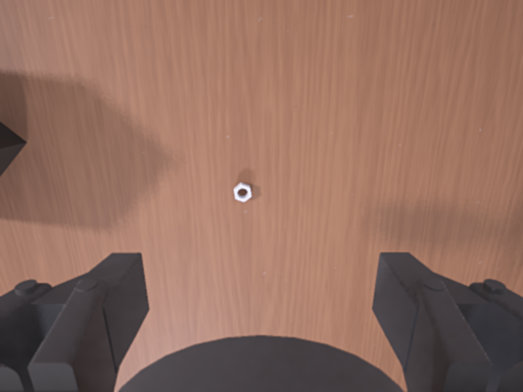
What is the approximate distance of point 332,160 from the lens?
7.47 inches

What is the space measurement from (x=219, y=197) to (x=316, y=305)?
0.11m

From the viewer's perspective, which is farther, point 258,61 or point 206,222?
point 206,222

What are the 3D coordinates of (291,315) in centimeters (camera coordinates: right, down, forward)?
(2.1, 8.7, 22.5)

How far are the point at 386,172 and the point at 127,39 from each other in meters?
0.17

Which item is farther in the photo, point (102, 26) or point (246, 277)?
point (246, 277)

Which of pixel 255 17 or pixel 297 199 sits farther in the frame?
pixel 297 199

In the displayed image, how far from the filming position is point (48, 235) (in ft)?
0.64

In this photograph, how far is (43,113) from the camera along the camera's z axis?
171 millimetres

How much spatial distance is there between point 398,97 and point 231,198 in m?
0.12

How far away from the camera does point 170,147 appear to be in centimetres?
18.1

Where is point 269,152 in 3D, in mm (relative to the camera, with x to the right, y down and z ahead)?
(5, -26, 186)

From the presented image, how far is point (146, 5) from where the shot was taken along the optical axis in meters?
0.16

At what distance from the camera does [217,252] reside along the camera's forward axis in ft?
0.67

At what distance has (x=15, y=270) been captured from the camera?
0.20 meters

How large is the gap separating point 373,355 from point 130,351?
18.5 centimetres

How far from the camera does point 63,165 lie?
0.18 meters

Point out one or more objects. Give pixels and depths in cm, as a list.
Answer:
- nut [243,197]: 19.1 cm
